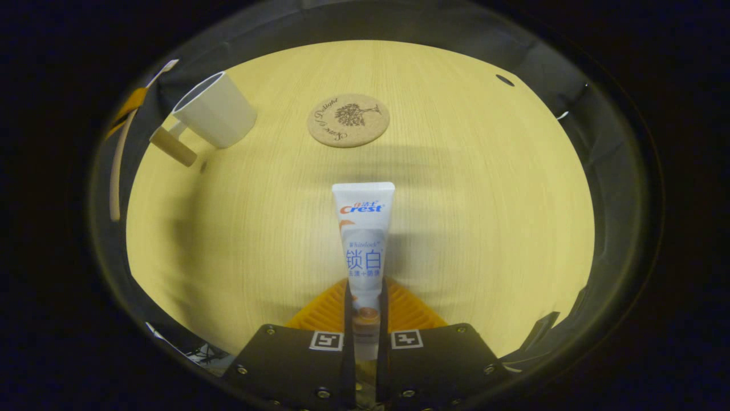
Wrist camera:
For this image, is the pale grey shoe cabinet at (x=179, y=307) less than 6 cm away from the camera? no pale grey shoe cabinet visible
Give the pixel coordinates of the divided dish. no divided dish visible
